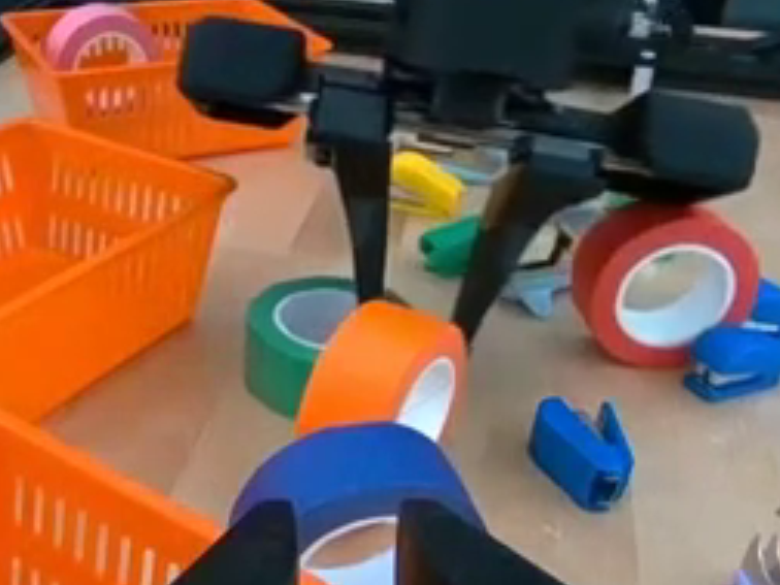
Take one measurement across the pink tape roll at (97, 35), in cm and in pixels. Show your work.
True size ≈ 5.7 cm
Edges: (47, 40), (148, 31)
Size in pixels = √((148 - 47)² + (40 - 31)²) = 101 px
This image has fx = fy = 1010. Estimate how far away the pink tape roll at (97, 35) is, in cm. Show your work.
Depth = focal length × true size / size in pixels = 1010 × 5.7 / 101 = 57.0 cm
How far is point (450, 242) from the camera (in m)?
0.432
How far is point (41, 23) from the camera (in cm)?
55.8
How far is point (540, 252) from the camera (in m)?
0.426
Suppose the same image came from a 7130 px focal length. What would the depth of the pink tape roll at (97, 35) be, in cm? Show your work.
Depth = focal length × true size / size in pixels = 7130 × 5.7 / 101 = 402.4 cm
